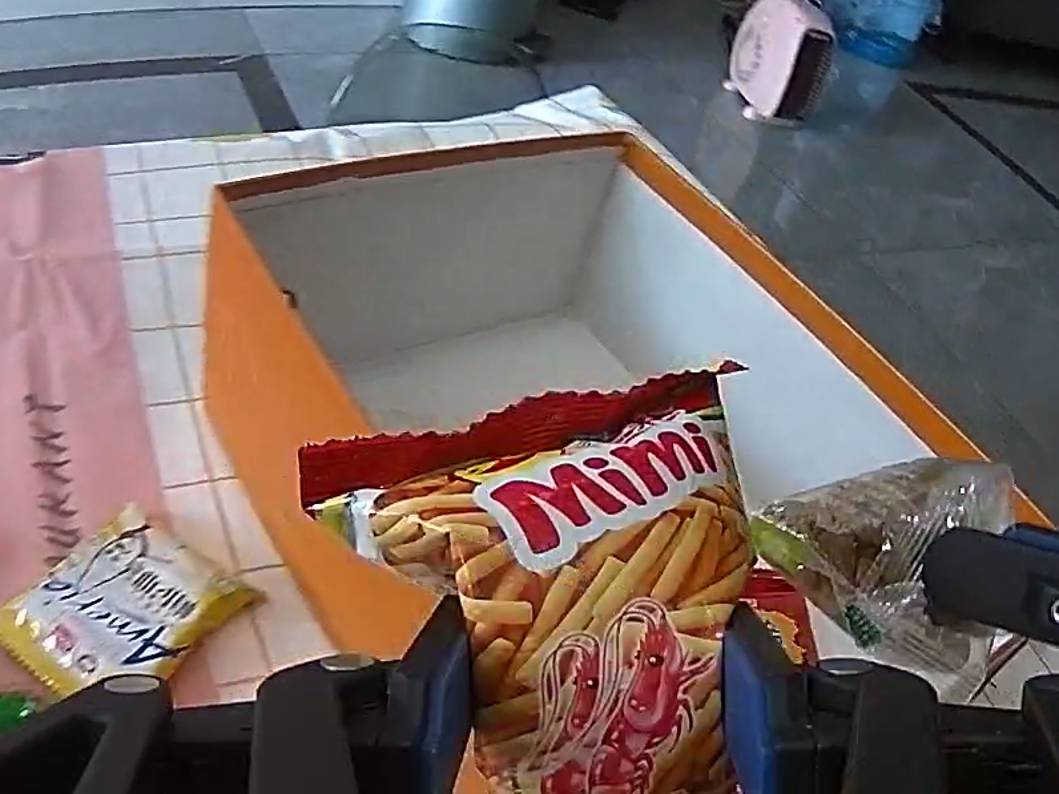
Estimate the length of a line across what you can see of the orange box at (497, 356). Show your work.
Physical size ≈ 24.3 cm
Opposite edges: (227, 448), (776, 262)
Size in the image = √((776 − 227)² + (448 − 262)²) = 580 px
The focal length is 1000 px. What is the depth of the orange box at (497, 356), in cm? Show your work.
Distance from the camera = focal length × physical size / size in the image = 1000 × 24.3 / 580 = 41.9 cm
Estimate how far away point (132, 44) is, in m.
1.430
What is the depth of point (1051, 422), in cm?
140.7
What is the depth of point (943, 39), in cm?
271.7
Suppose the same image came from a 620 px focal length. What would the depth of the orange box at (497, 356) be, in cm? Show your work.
Distance from the camera = focal length × physical size / size in the image = 620 × 24.3 / 580 = 26.0 cm
